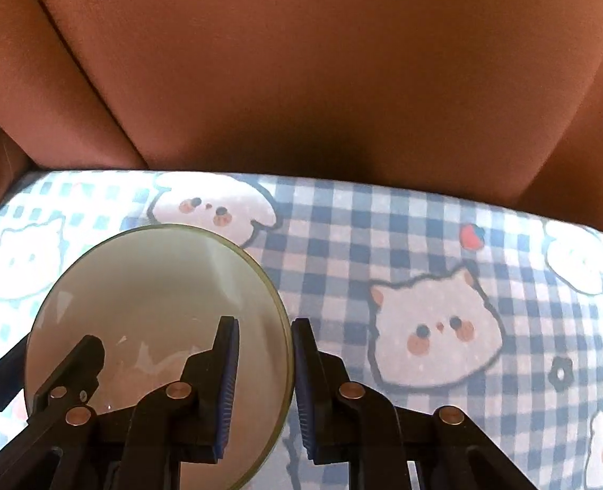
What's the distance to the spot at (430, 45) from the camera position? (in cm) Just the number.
14.3
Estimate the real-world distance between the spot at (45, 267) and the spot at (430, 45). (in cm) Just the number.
31.0
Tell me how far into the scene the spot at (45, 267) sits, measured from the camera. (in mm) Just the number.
204
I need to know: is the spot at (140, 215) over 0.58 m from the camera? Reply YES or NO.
NO
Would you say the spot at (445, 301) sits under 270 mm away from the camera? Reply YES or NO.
YES
